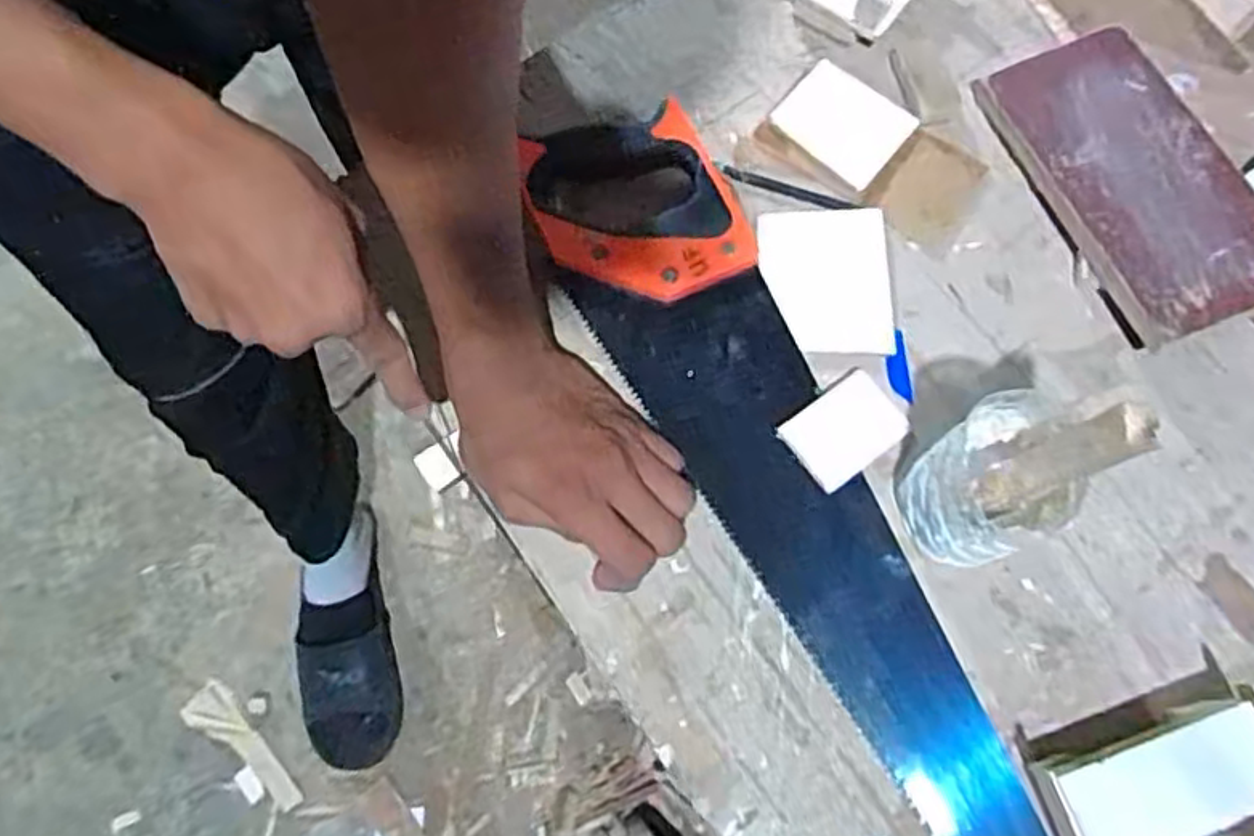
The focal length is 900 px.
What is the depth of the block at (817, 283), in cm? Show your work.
Edges: (825, 210), (825, 354)
Real size ≈ 8.4 cm
Size in pixels = 354 - 210 = 144 px
Depth = focal length × real size / size in pixels = 900 × 8.4 / 144 = 52.5 cm
